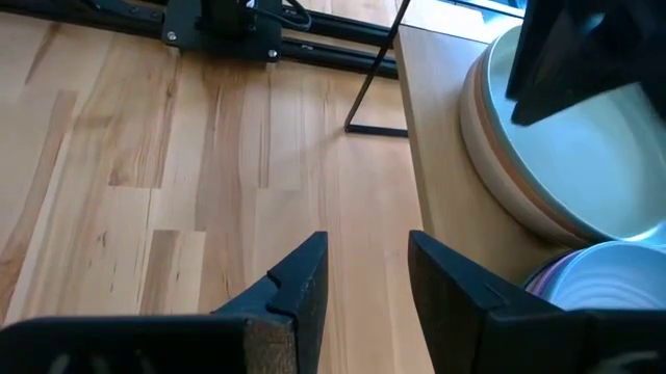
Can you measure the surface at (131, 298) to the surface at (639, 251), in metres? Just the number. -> 0.355
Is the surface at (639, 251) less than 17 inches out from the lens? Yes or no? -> yes
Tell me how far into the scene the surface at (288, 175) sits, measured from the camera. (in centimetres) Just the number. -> 36.0
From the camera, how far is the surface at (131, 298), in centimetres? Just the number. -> 27.4
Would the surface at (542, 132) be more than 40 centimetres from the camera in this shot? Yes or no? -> no
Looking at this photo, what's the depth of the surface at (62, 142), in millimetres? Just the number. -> 306
